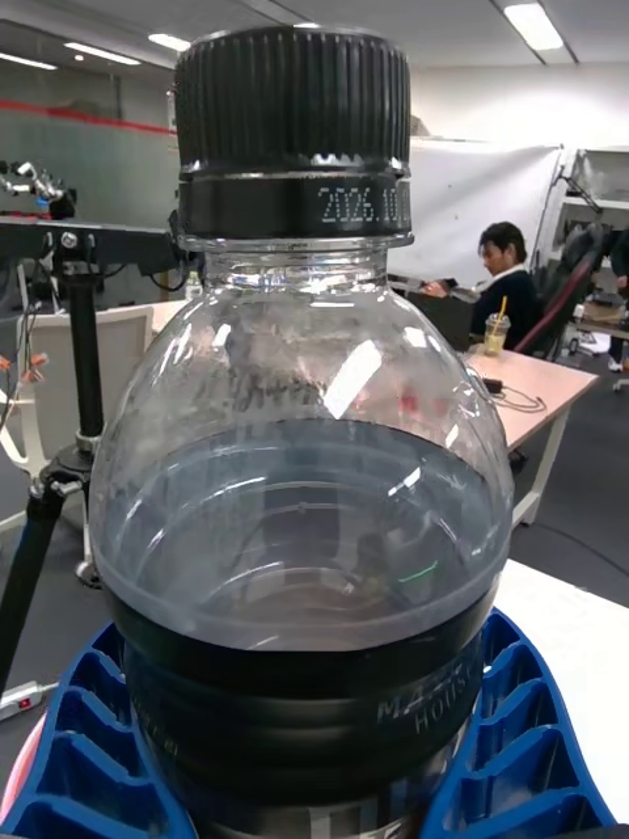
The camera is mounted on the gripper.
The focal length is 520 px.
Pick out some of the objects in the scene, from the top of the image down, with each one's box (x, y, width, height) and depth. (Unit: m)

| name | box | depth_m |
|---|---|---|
| white backdrop | [388, 140, 173, 147] | 5.457 |
| white metal shelf | [563, 197, 66, 15] | 5.342 |
| red black office chair | [515, 224, 92, 134] | 2.455 |
| red black office chair | [533, 225, 63, 87] | 2.374 |
| black tripod | [0, 232, 104, 464] | 0.690 |
| black laptop | [393, 287, 84, 66] | 2.096 |
| beige chair | [0, 305, 153, 256] | 1.624 |
| plastic drink cup | [484, 313, 27, 44] | 2.093 |
| wooden desk | [573, 320, 56, 21] | 3.090 |
| wooden desk | [467, 351, 131, 176] | 1.849 |

